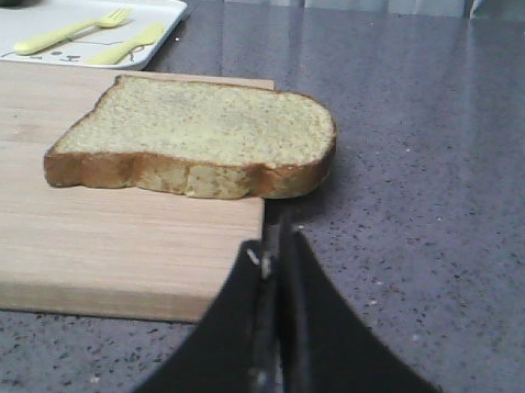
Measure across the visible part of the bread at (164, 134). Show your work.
True span ≈ 14.1 cm
Edge pixels: (69, 127), (335, 147)
Apparent span = √((335 - 69)² + (147 - 127)²) = 267 px
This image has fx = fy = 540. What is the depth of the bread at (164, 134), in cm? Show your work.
Depth = focal length × true span / apparent span = 540 × 14.1 / 267 = 28.5 cm
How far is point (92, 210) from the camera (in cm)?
25.2
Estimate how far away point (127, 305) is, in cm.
21.0
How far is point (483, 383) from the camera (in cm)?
19.6
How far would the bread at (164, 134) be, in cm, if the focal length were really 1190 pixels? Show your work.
Depth = focal length × true span / apparent span = 1190 × 14.1 / 267 = 62.8 cm
